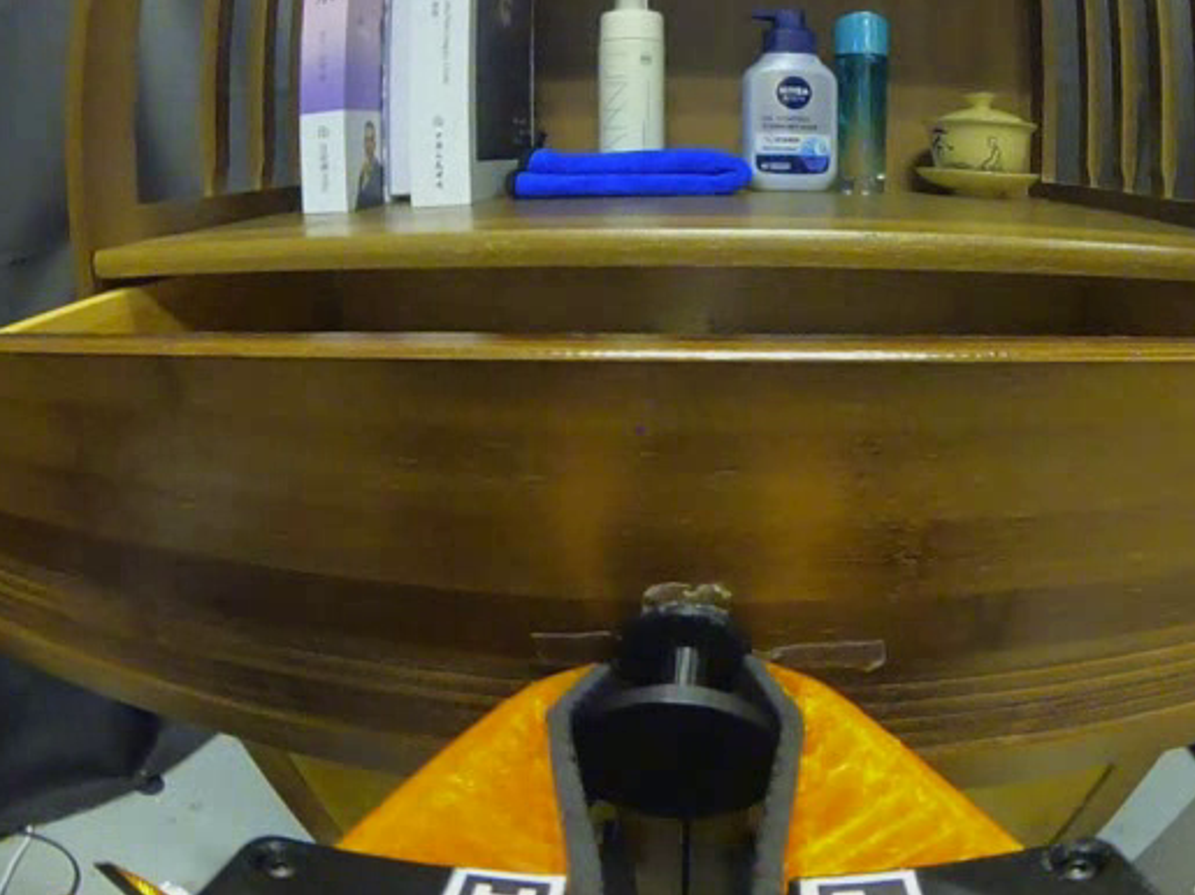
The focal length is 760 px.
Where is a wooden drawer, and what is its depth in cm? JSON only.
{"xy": [701, 483], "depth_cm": 14.3}
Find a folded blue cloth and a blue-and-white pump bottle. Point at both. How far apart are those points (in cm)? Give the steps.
Folded blue cloth: pixel (632, 172), depth ≈ 41.5 cm
Blue-and-white pump bottle: pixel (790, 105), depth ≈ 45.1 cm
Difference in the image plane ≈ 11.5 cm
Depth difference = 45.1 − 41.5 = 3.6 cm
Straight-line distance = √(difference in the image plane² + depth difference²) = √(11.5² + 3.6²) = 12.1 cm
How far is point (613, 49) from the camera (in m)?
0.447
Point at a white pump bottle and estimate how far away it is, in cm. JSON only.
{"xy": [632, 54], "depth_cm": 44.6}
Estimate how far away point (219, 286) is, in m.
0.298
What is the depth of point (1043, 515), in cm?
14.3
